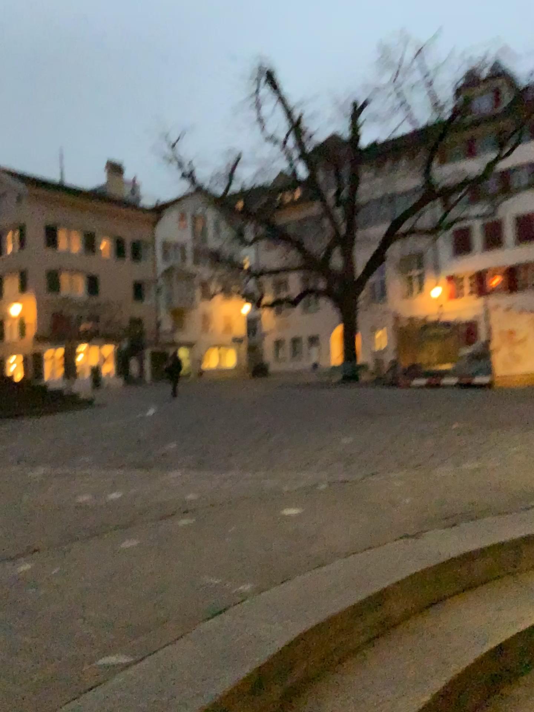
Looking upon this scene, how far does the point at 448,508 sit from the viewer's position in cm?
319

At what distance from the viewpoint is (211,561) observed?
2508 millimetres

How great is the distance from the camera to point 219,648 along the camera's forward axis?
1661 mm

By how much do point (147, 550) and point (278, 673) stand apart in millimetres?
1341

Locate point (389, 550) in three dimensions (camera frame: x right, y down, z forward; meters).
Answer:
(0.52, 0.86, 2.52)

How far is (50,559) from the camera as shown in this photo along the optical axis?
9.12 feet

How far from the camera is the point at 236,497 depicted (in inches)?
159

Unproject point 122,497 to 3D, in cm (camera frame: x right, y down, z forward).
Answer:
(-98, 103, 408)

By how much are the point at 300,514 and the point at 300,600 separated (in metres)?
1.37

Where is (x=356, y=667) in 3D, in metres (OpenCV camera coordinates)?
(0.27, 0.96, 1.79)

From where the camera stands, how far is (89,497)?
409 centimetres

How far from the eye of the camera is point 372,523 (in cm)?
302

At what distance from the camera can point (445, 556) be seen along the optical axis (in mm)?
2455

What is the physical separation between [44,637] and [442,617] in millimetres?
1382

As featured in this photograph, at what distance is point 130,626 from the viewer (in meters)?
1.86
